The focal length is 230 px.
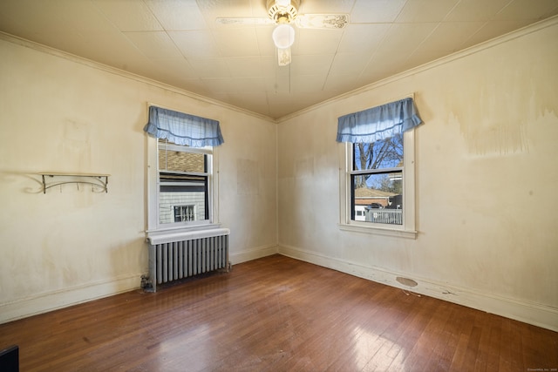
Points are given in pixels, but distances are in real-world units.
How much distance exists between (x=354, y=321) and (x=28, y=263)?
134 inches

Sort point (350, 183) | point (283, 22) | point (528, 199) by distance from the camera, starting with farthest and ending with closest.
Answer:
point (350, 183)
point (528, 199)
point (283, 22)

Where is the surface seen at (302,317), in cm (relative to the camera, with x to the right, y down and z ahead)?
(24, 135, 230)

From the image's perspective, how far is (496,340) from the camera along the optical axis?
1930mm

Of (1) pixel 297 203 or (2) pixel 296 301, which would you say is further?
(1) pixel 297 203

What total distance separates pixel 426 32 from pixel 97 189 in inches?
159

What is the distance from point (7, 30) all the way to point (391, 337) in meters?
4.65

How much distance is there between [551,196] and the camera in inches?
82.0

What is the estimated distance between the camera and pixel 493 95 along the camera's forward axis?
238cm

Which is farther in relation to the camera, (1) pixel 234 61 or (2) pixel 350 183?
(2) pixel 350 183

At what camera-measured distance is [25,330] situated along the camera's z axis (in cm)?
209

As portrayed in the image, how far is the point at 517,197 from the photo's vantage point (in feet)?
7.37

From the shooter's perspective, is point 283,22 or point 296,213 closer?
point 283,22

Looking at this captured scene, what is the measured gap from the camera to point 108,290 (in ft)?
9.13

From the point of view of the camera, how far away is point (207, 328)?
2117 mm

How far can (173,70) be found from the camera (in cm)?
289

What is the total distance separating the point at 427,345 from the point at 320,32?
2988 mm

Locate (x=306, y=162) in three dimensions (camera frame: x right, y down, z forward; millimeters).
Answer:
(514, -441, 4215)

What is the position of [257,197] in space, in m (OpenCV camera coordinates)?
(-0.42, 0.22, 4.44)

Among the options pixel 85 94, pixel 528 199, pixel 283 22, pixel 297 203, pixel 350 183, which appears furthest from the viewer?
pixel 297 203

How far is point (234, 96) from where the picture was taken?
12.1 feet

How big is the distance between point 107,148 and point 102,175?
0.35 metres

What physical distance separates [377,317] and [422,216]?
4.46ft
